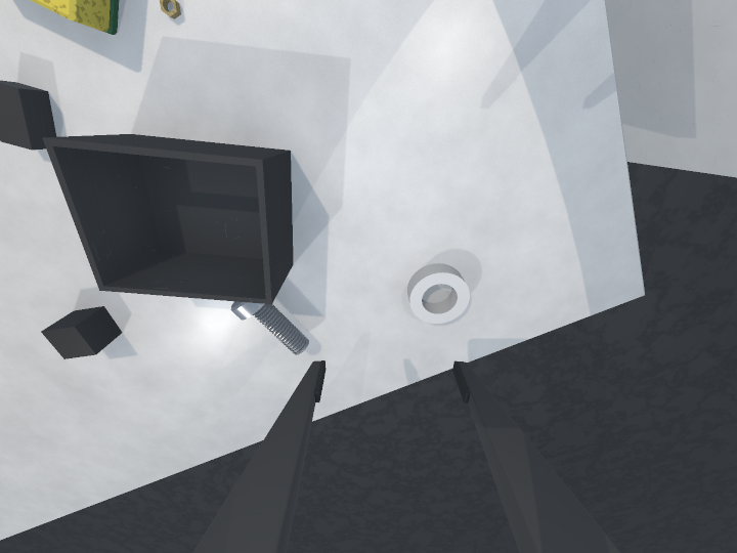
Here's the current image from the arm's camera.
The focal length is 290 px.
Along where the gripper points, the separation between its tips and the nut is thirteen centimetres.
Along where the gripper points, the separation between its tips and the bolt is eleven centimetres.
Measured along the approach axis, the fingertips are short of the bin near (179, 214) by thirteen centimetres.
